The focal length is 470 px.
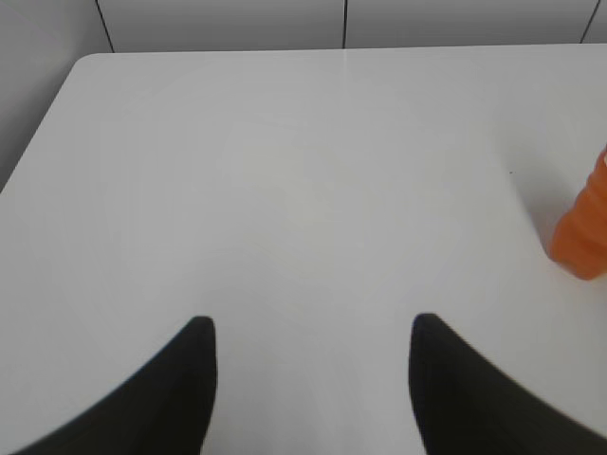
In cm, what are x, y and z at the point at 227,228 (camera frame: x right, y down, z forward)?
(-7.4, 1.6, 45.2)

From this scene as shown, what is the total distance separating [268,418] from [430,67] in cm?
51.9

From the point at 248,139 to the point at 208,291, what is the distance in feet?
0.70

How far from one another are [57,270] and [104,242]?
46 millimetres

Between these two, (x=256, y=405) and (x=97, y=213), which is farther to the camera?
(x=97, y=213)

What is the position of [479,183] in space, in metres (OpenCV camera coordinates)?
(0.185, -0.030, 0.493)

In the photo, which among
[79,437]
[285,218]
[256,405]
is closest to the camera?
[79,437]

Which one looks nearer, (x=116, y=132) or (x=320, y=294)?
(x=320, y=294)

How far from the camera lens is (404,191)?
0.49 metres

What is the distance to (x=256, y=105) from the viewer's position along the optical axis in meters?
0.60

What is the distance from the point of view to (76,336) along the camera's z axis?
37.4 cm

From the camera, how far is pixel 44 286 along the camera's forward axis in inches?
16.02

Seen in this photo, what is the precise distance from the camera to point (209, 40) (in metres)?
0.78

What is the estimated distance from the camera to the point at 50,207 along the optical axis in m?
0.47

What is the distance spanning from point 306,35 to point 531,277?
0.53 m

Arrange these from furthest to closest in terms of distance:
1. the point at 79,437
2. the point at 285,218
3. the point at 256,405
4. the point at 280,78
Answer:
the point at 280,78 > the point at 285,218 > the point at 256,405 > the point at 79,437

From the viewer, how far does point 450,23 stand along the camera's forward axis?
0.76 meters

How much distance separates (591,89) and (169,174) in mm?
548

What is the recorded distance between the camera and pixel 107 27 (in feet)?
2.51

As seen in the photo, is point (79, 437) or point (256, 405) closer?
point (79, 437)

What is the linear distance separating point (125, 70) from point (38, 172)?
0.733 feet

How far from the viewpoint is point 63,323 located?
0.38 meters

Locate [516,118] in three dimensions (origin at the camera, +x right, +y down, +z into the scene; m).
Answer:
(0.259, -0.113, 0.572)
